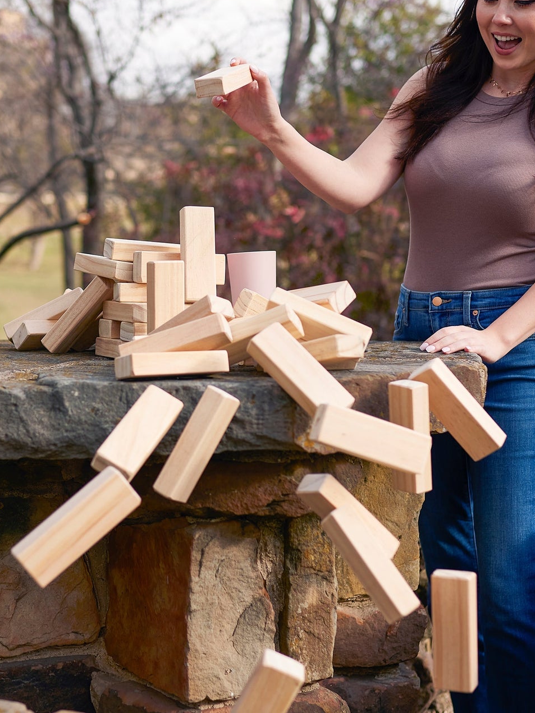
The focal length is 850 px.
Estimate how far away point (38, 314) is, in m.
2.40
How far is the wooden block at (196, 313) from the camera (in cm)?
189.5
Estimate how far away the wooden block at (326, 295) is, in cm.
216.0
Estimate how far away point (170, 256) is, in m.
2.10
